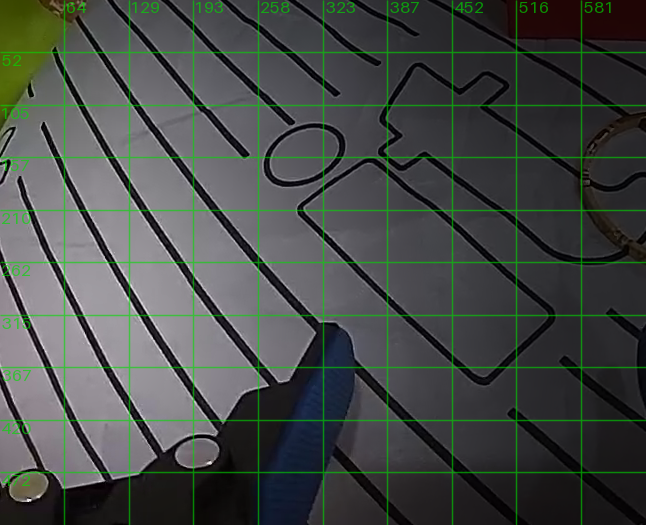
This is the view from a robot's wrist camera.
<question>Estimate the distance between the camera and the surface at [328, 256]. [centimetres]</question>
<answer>17.3 centimetres</answer>
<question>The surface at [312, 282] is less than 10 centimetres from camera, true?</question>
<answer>no</answer>
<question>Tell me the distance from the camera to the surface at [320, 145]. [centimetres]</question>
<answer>19.4 centimetres</answer>
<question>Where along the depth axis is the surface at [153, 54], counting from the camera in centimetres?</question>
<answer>24.0 centimetres</answer>
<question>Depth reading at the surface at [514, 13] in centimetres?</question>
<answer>18.6 centimetres</answer>
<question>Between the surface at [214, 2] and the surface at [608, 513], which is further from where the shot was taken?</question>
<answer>the surface at [214, 2]</answer>
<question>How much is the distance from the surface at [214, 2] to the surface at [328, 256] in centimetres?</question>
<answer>14.2 centimetres</answer>
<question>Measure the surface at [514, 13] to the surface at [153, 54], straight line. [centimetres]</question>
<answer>14.6 centimetres</answer>
